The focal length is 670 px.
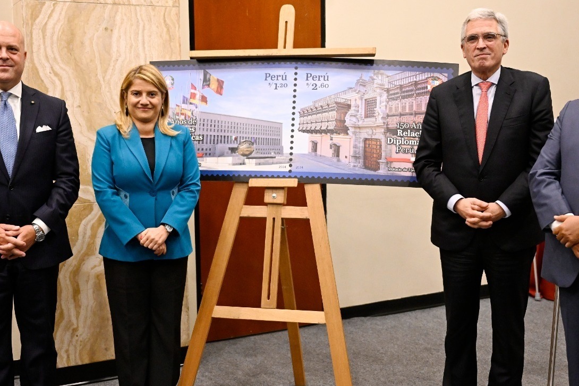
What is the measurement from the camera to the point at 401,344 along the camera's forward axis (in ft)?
13.6

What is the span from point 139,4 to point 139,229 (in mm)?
1385

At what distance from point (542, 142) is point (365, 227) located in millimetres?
2306

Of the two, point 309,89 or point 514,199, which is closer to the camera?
point 514,199

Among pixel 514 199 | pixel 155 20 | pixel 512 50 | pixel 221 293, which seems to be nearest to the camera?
pixel 514 199

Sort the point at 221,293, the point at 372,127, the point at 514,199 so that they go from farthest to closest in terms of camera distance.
the point at 221,293 → the point at 372,127 → the point at 514,199

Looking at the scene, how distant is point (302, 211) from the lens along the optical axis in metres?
3.00

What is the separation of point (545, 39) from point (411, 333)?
2690mm

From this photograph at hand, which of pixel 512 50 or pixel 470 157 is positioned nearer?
pixel 470 157

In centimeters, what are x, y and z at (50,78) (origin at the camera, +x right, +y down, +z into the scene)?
(-120, -58, 344)

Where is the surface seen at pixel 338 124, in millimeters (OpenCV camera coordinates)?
(223, -308, 3025)

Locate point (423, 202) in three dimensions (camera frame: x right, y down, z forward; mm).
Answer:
(1011, 74, 5005)

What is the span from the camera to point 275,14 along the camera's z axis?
4.36 metres

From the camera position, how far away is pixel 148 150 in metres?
2.92

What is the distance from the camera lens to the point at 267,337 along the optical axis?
434cm

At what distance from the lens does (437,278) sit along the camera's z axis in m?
5.09

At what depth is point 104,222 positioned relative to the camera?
3.60m

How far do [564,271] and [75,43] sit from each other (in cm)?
259

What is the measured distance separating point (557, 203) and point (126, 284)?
1798 mm

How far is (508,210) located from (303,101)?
3.42 feet

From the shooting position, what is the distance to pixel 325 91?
303 cm

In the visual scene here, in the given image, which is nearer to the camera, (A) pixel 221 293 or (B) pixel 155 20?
(B) pixel 155 20

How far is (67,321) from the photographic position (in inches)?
140
